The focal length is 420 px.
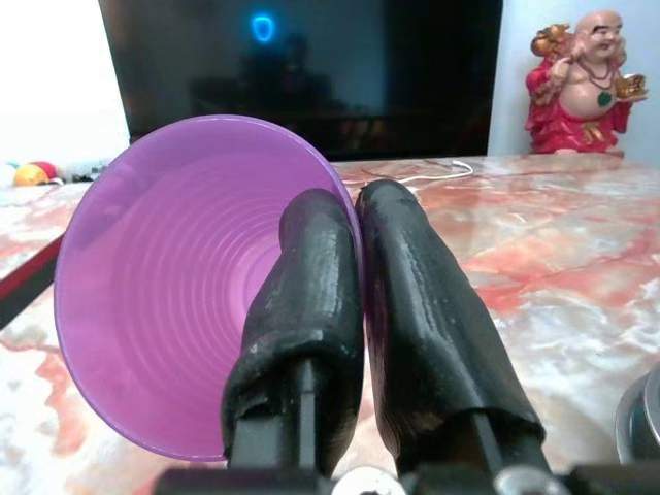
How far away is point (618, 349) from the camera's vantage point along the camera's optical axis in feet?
0.99

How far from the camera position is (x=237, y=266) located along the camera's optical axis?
0.14 metres

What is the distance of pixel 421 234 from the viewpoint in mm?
72

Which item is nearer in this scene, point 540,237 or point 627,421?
point 627,421

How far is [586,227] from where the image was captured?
51.5cm

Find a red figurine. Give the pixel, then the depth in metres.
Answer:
(583, 84), 1.064 metres

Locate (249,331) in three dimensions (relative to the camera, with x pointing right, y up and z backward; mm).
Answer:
(-13, -15, -69)

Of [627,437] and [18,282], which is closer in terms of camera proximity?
[627,437]

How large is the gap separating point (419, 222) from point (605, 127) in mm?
1297

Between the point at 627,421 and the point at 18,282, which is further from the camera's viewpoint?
the point at 18,282

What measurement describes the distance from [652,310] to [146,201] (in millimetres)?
397

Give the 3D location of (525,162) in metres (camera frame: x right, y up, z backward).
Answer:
(0.447, 0.182, -0.945)

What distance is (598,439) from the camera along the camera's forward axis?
0.750 ft

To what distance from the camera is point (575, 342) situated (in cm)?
31.0

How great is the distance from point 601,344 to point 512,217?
0.920 ft

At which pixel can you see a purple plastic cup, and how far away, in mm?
(176,321), 127 mm

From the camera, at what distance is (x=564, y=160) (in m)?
0.97

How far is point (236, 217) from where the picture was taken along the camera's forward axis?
137 millimetres

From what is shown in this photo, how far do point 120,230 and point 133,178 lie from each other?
0.02 meters
